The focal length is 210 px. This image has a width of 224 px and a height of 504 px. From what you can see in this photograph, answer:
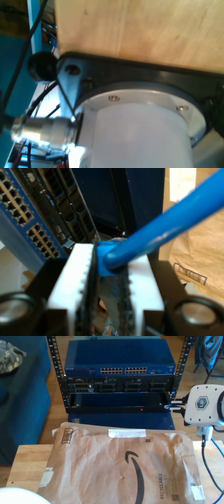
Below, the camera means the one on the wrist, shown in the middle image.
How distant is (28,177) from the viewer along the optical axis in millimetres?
318

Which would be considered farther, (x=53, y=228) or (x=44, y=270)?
(x=53, y=228)

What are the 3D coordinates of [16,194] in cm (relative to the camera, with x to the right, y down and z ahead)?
(-14.5, -8.4, 31.9)

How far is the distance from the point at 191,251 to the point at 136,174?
0.684 ft

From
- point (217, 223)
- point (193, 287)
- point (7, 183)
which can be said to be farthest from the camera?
point (193, 287)

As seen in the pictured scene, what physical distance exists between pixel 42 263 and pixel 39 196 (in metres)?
0.124

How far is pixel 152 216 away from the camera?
0.546 metres

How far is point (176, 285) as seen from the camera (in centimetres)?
7.9

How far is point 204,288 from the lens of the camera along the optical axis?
49.2 cm

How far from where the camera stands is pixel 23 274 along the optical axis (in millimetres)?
3868

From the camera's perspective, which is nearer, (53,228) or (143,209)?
(53,228)

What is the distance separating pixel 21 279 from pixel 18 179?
392.2 centimetres

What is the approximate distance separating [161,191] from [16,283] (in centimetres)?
389.9

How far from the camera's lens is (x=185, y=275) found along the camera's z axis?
0.510 m

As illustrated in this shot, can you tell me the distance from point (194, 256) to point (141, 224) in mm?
190

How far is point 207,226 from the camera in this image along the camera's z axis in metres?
0.394

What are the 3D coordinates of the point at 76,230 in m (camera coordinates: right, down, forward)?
(-0.075, -0.041, 0.418)

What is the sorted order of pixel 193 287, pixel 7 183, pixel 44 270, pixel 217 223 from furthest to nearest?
1. pixel 193 287
2. pixel 217 223
3. pixel 7 183
4. pixel 44 270

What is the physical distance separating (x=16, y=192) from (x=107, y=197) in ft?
0.960

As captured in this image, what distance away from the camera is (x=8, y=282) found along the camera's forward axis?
144.80 inches

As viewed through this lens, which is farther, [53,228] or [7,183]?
[53,228]

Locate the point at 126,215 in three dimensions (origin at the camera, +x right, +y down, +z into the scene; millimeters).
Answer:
(31, -95, 557)

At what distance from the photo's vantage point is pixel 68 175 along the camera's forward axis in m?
0.362
